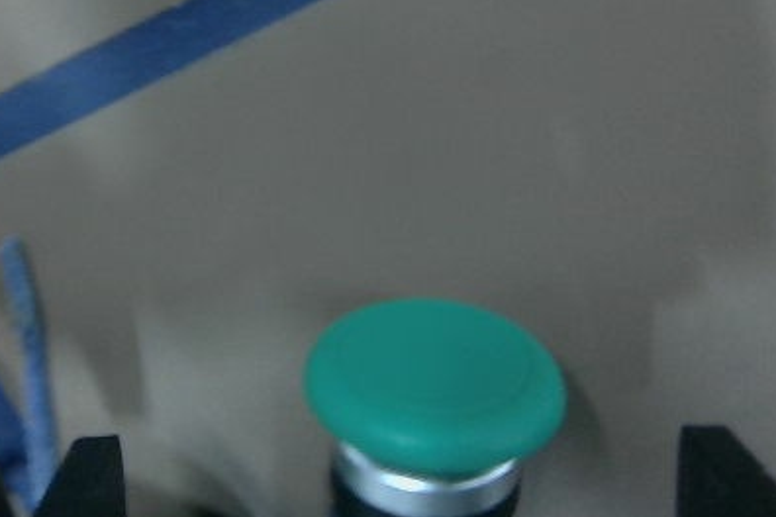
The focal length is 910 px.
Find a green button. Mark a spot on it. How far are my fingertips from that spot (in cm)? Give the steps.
Where the fingertips would meet: at (393, 452), depth: about 16.0 cm
Green button: at (445, 392), depth: about 13.6 cm
Forward = object depth - fingertip depth = 13.6 - 16.0 = -2.4 cm
Right of the fingertips: about 0.6 cm
Down from the fingertips: about -1.8 cm
Total distance = sqrt(forward^2 + right^2 + down^2) = sqrt((-2.4)^2 + 0.6^2 + (-1.8)^2) = 3.1 cm
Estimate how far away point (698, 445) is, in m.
0.136
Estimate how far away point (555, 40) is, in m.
0.152
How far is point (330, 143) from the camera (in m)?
0.157
